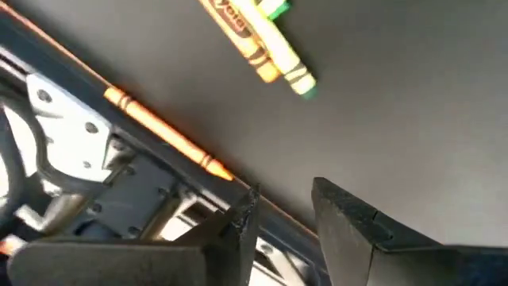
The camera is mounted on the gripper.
fingertip distance (the yellow-green crayon @ (290,66)): 5.2 cm
